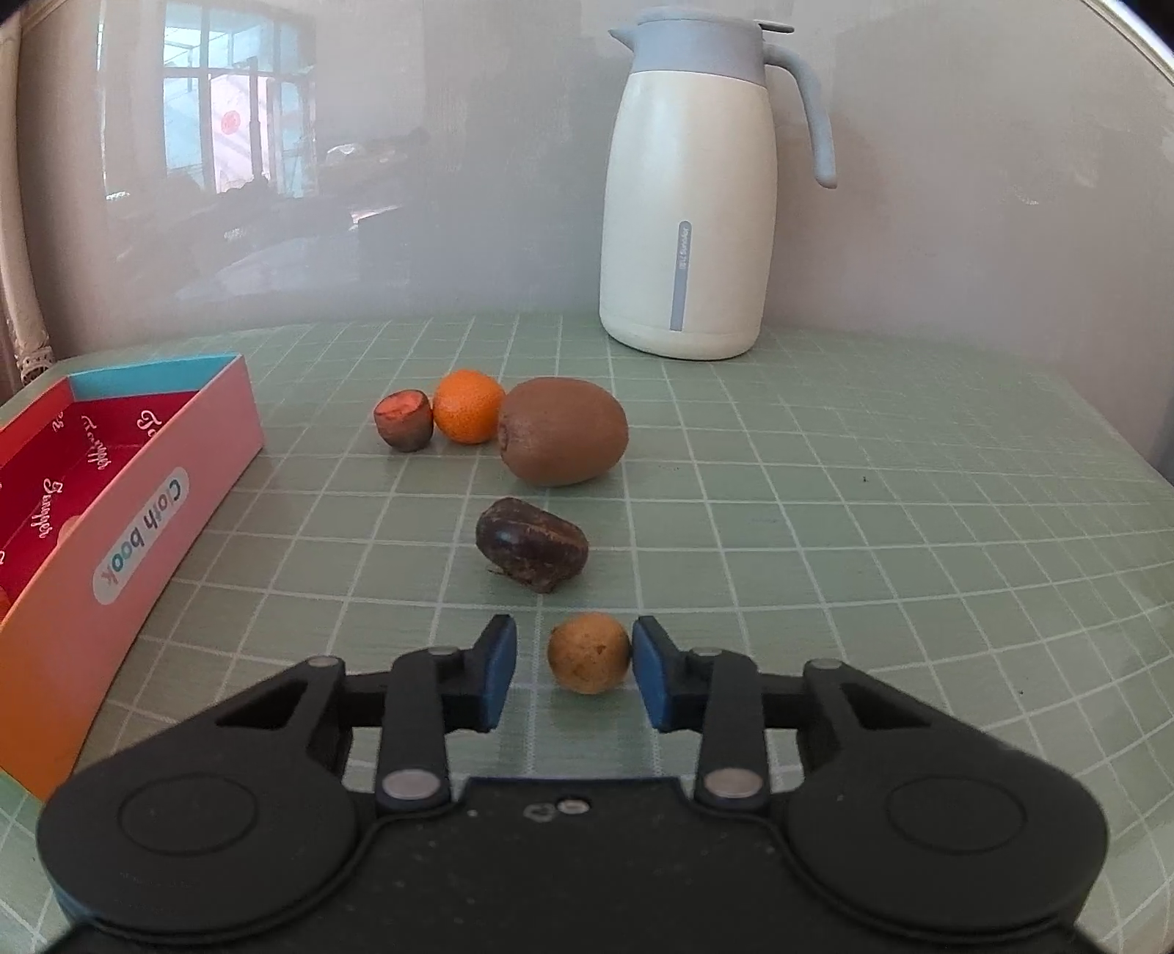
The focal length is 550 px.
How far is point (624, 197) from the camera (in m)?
0.341
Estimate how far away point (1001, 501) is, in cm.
25.5
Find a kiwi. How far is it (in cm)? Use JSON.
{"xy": [560, 428], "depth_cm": 23.2}
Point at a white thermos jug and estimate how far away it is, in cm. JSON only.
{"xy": [690, 166], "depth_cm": 30.9}
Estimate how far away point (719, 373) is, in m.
0.368
